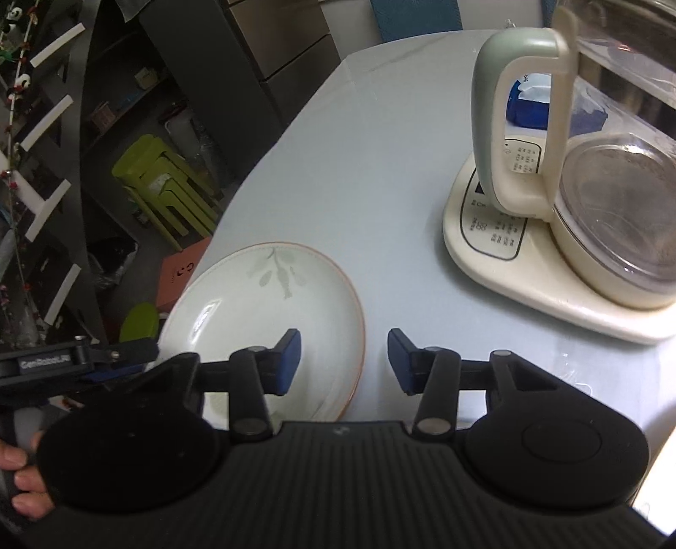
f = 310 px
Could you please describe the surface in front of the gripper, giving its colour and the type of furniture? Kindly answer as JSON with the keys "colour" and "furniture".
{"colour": "white", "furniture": "table"}
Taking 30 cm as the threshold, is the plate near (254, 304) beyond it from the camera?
No.
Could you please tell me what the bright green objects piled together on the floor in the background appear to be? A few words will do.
Stacked plastic stools
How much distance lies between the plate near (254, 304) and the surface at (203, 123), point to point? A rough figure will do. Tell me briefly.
It's about 152 cm.
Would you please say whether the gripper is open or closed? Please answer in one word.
Open
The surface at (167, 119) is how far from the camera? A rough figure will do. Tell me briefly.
It's roughly 180 cm from the lens.
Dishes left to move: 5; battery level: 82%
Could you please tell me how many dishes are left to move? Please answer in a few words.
5 dishes
